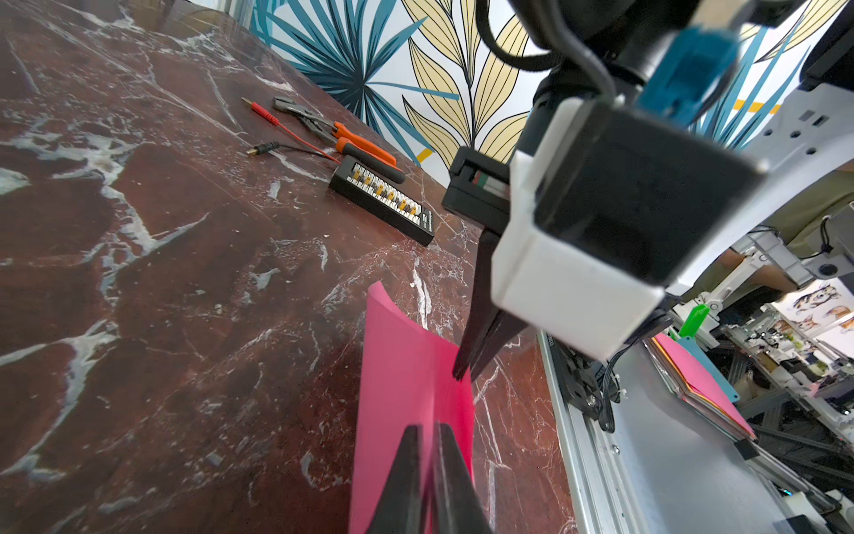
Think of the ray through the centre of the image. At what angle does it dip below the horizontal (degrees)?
30 deg
